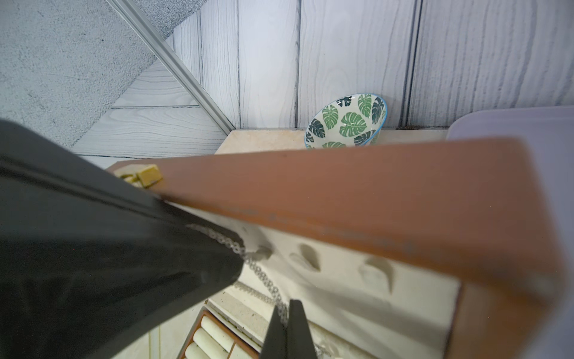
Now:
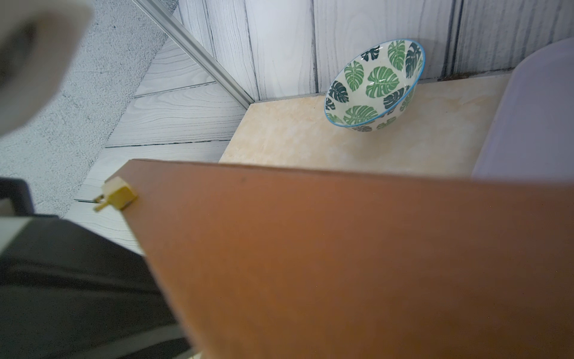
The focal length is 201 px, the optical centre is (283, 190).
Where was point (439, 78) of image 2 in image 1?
[396, 127]
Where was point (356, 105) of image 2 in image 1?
[331, 141]
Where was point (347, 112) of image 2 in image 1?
[323, 146]
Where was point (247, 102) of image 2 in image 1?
[229, 129]
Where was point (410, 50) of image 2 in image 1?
[375, 103]
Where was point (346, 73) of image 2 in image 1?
[324, 113]
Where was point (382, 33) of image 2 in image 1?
[353, 86]
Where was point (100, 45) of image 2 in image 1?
[84, 54]
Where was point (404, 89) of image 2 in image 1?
[370, 132]
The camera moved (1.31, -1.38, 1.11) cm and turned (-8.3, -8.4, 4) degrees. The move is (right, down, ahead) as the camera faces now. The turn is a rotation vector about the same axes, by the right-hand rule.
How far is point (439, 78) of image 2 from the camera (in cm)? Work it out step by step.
Match in image 1: (396, 127)
Lens distortion: small, but non-square pixels can throw off triangulation
Estimated depth ≈ 26.2 cm
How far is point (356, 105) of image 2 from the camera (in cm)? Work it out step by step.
Match in image 1: (331, 141)
Lens distortion: small
Without the rotation = (331, 141) rotated by (8.3, 8.4, -4) degrees = (362, 101)
Disparity in x = 362 − 356 = 6 px, too small to triangulate
Estimated depth ≈ 30.2 cm
